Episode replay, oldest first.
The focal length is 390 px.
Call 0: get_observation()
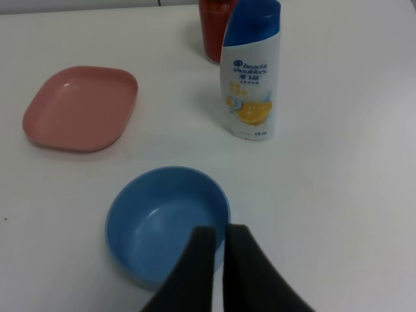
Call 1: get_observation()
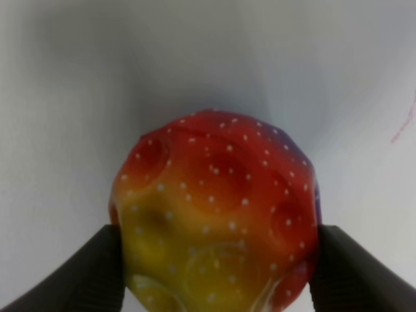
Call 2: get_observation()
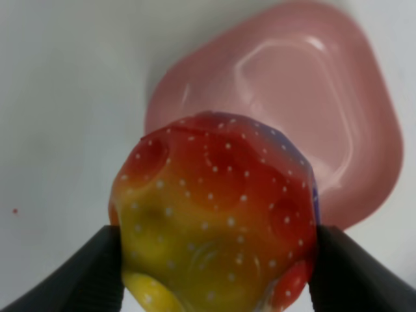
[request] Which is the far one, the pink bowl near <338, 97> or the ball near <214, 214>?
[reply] The pink bowl
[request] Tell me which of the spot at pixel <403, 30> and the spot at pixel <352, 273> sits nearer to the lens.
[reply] The spot at pixel <352, 273>
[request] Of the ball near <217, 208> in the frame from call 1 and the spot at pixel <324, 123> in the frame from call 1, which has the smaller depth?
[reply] The ball near <217, 208> in the frame from call 1
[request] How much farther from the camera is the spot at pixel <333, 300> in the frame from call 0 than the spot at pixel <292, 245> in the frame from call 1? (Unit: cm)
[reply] 25.3 cm
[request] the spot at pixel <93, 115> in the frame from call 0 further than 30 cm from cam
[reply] Yep
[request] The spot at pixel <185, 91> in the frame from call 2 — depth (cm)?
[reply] ~22.4 cm
